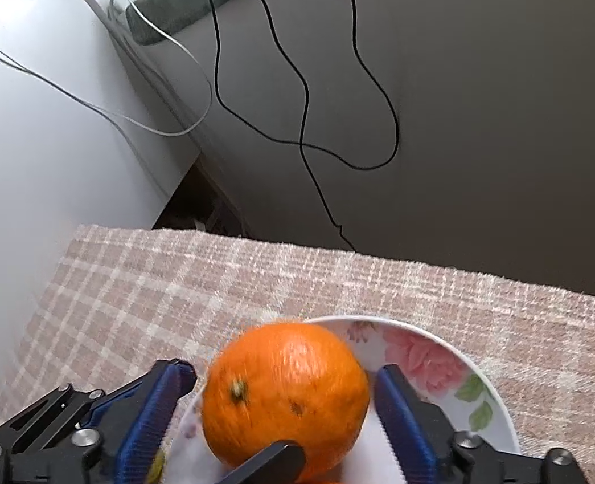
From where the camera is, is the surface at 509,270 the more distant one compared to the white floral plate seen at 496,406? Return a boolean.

True

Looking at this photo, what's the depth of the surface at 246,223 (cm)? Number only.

83

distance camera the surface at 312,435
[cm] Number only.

11

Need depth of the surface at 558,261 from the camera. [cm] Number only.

50

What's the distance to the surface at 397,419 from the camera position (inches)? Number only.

3

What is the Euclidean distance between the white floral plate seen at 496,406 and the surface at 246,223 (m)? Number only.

0.75

